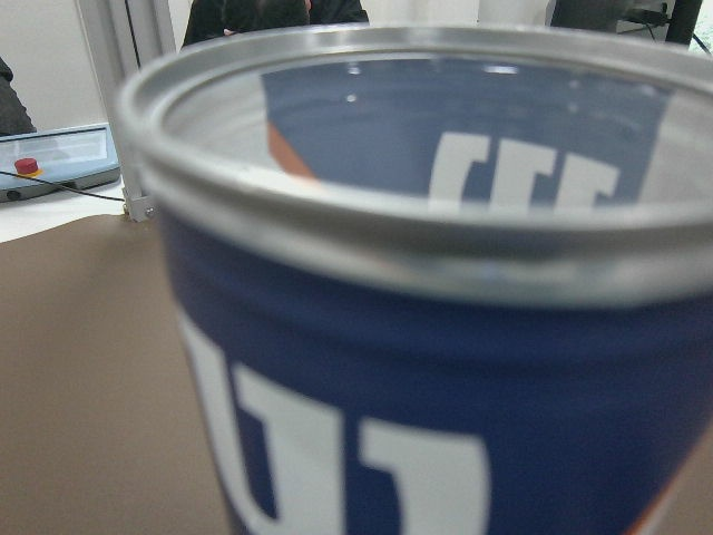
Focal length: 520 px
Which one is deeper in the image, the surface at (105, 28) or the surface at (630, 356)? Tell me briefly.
It's the surface at (105, 28).
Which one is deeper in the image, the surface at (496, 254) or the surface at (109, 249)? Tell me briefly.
It's the surface at (109, 249).
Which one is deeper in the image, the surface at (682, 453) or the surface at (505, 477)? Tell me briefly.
It's the surface at (682, 453).
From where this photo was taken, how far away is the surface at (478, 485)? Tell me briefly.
Close to 10.1 centimetres.
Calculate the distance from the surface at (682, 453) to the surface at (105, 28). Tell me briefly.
44.6 centimetres
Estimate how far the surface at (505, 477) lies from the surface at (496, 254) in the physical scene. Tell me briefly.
About 4.4 centimetres apart.
